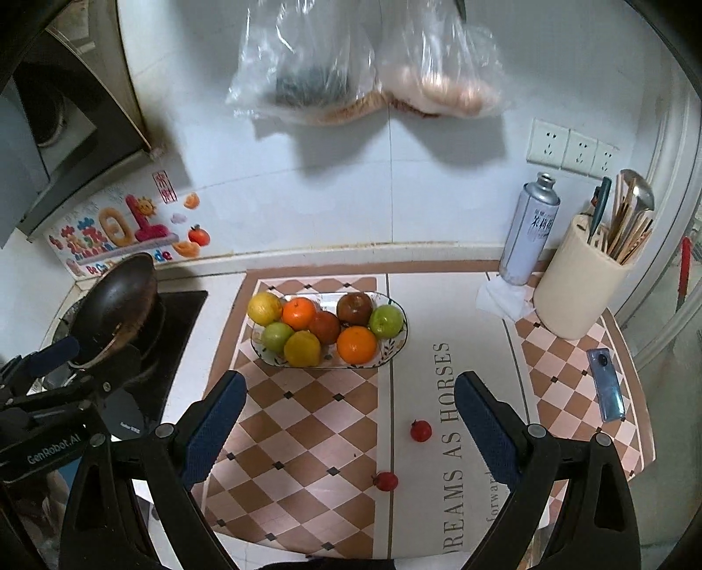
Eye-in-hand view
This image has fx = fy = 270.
Operator: depth of the point at (185,473)
In centimeters, please. Digits only.
Robot: 5.5
Operator: From the camera's point of view, is the point at (397,325) more than 80 cm away?
Robot: No
Operator: By what amount is the point at (342,455) deeper than the point at (313,74)? In centimeters, please. Digits only.
Robot: 11.4
Operator: Who is nearer to the camera, the point at (291,103) or the point at (405,325)?
Robot: point at (291,103)
Operator: What's the distance between the point at (291,103) and the point at (119,272)? In centimeters, please. Digits only.
Robot: 59.2
Operator: how far apart the point at (313,74) and the point at (185,473)
In centimeters, please. Digits only.
Robot: 35.7
Operator: What is the distance between the point at (405,325) and the point at (397,325), measured point to point? In centimeters, please. Digits only.
Robot: 3.1
